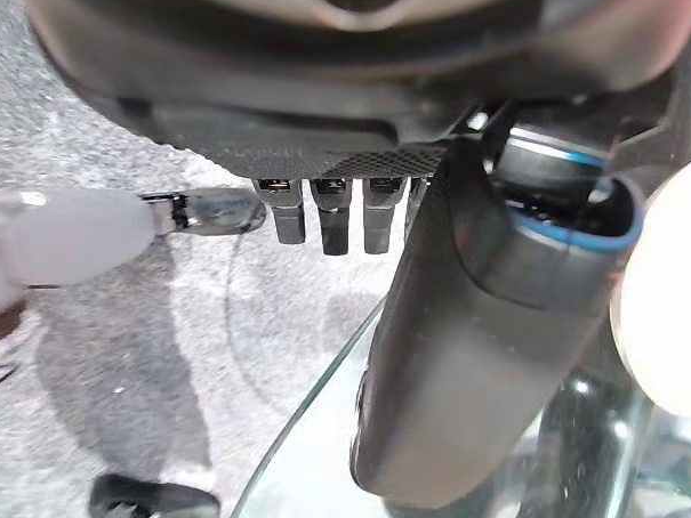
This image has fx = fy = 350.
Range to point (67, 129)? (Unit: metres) 0.496 m from the camera.
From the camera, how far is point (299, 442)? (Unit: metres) Looks like 0.215 m.
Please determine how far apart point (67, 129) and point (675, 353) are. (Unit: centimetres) roughly 71.3 cm
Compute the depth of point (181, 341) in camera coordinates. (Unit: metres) 0.543 m, roughly.
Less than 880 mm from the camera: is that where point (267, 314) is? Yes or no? yes
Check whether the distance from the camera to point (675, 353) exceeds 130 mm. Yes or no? yes
